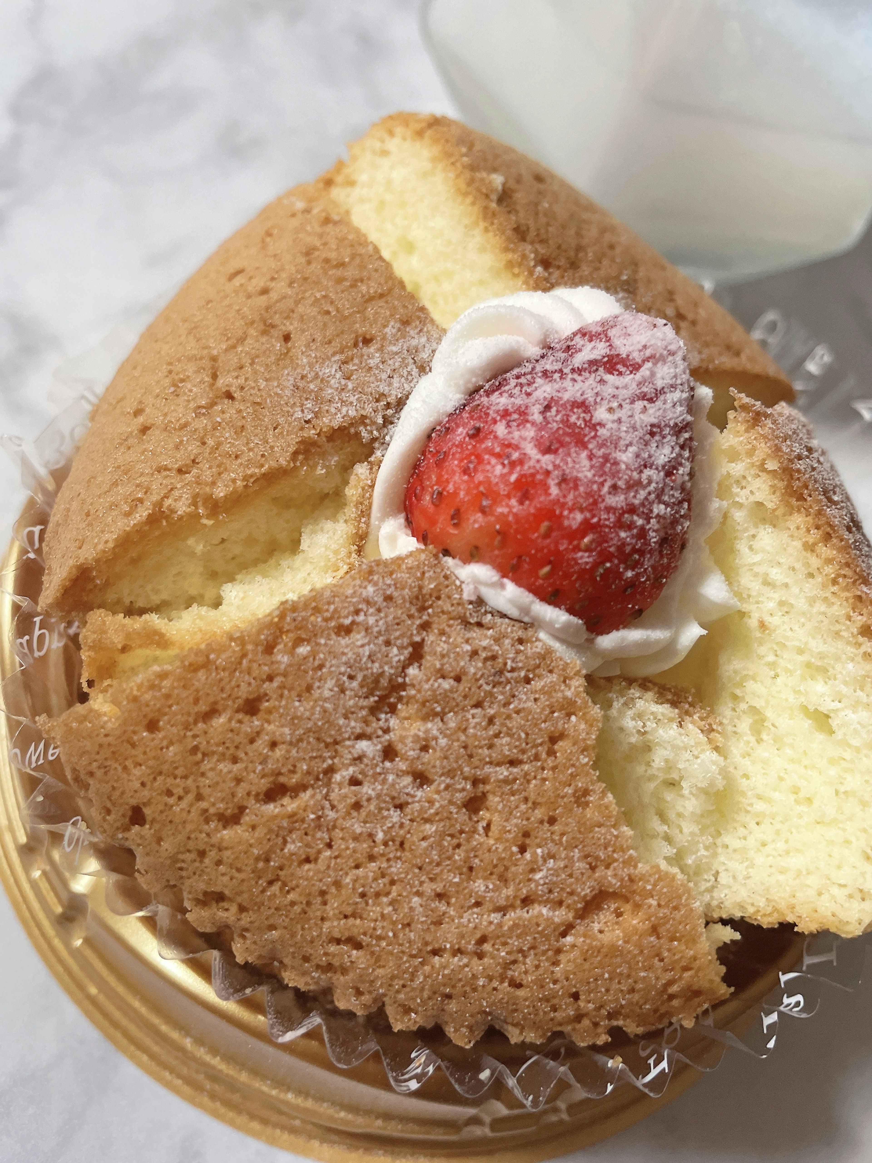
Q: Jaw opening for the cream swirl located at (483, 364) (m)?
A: 0.042
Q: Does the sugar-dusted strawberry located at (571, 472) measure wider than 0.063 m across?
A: No
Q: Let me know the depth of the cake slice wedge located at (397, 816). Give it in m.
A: 0.144
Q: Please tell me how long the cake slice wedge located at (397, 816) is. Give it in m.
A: 0.071
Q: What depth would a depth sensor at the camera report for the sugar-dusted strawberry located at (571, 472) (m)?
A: 0.141
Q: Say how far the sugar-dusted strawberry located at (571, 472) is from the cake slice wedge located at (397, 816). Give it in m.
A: 0.040
